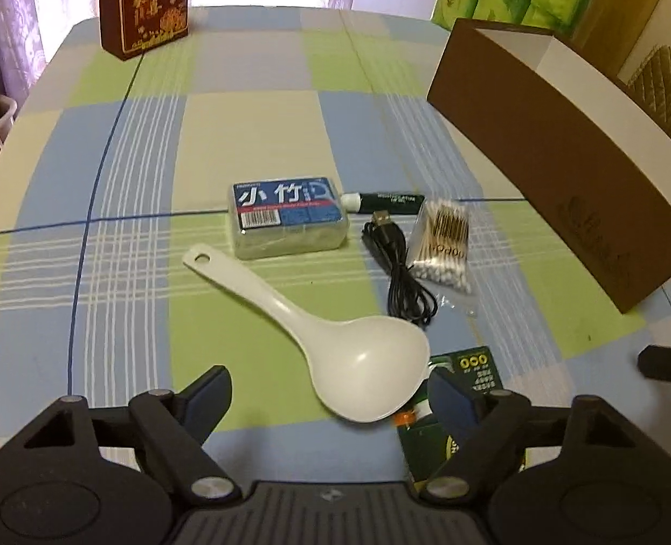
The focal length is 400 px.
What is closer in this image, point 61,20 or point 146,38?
point 146,38

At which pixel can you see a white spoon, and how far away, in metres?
(338, 342), 0.244 metres

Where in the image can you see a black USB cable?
(400, 269)

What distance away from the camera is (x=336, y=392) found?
9.00 inches

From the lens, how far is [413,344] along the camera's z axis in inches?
9.22

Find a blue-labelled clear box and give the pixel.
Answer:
(287, 220)

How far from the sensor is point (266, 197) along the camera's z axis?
288mm

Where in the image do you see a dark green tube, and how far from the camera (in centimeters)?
(387, 201), 33.6 centimeters

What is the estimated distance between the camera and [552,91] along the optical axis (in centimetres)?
30.9

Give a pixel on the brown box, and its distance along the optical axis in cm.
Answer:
[565,158], 32.9 cm

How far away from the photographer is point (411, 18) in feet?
2.051

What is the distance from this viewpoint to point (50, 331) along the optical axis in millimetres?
225

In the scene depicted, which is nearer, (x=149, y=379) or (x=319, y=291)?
(x=149, y=379)

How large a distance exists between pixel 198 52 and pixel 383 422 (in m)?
0.474

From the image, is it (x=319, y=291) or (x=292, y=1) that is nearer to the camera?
(x=319, y=291)

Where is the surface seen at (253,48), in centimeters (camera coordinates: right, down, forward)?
(-10.6, -29.3, 45.9)

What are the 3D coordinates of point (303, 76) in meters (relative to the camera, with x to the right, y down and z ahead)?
(-0.038, -0.233, 0.437)

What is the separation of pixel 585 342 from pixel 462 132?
0.270 m

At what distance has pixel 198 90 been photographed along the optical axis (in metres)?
0.391

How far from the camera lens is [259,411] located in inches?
9.03

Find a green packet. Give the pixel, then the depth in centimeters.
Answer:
[426,452], 22.2 centimeters

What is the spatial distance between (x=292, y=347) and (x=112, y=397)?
122 millimetres

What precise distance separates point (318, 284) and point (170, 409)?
0.638ft
